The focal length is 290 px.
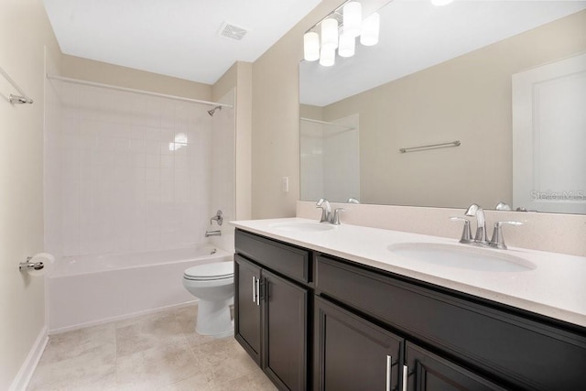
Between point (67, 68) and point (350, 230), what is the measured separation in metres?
3.00

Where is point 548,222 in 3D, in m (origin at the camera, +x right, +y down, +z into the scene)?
(0.85, 0.09, 0.95)

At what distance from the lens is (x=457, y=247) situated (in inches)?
40.8

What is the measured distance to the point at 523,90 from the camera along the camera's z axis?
102 centimetres

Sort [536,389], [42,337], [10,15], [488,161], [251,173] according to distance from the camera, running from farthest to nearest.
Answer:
[251,173]
[42,337]
[10,15]
[488,161]
[536,389]

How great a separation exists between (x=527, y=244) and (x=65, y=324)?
282 cm

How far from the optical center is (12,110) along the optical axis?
1.40 metres

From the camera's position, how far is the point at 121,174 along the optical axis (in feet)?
9.69

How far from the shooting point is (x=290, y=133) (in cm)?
221

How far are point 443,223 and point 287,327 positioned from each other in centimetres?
82

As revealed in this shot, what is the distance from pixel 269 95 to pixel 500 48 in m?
1.73

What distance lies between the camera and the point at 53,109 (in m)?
2.34

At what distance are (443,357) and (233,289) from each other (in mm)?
1601

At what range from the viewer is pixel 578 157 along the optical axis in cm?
90

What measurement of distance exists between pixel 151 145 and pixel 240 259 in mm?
2071

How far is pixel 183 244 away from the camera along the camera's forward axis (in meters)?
3.24

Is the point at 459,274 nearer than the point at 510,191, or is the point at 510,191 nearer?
the point at 459,274

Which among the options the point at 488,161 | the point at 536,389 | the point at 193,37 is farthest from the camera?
the point at 193,37

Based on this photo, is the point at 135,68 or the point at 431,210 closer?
the point at 431,210

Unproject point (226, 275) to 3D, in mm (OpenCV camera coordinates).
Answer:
(-469, 563, 2016)

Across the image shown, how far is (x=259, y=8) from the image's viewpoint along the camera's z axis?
1.95 metres

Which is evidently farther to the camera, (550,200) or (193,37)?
(193,37)

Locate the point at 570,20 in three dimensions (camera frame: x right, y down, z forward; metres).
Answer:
(0.90, -0.56, 0.92)
